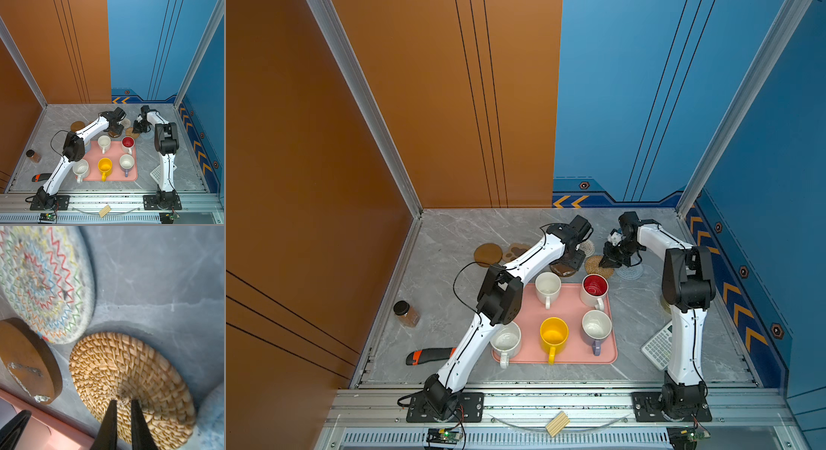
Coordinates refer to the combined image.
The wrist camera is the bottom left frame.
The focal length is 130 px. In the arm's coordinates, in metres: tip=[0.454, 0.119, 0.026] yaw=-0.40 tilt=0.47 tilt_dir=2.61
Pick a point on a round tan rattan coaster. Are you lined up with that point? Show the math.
Round tan rattan coaster: at (115, 361)
Spot straight below the gripper: (127, 401)
Gap right in the image ≈ -0.009 m
Gap up in the image ≈ 0.032 m
Image right, in the arm's axes = (cos(yaw), sin(yaw)) = (cos(-0.40), sin(-0.40)) = (0.921, -0.389)
Image up, in the arm's axes = (-sin(yaw), cos(yaw)) = (0.389, 0.921)
Move = gap right × image right + gap up × image up = -0.009 × (0.921, -0.389) + 0.032 × (0.389, 0.921) = (0.004, 0.033) m
New position = tip + move = (0.454, 0.119) + (0.004, 0.033) = (0.458, 0.152) m
Distance to move = √(0.004² + 0.033²) = 0.033 m
Lined up (within 0.02 m)? 0.033 ≥ 0.02, so no
